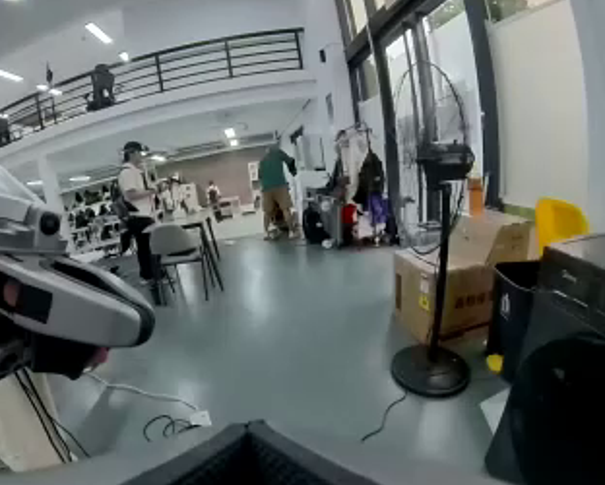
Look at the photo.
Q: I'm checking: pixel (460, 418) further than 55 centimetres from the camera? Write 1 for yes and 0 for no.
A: 1
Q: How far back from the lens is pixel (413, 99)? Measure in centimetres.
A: 287.7
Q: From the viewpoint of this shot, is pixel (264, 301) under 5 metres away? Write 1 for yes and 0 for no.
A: 1
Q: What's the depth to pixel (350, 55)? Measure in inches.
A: 156.0
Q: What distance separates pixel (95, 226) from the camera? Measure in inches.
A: 183.9
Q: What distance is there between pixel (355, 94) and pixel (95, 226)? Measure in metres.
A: 4.989
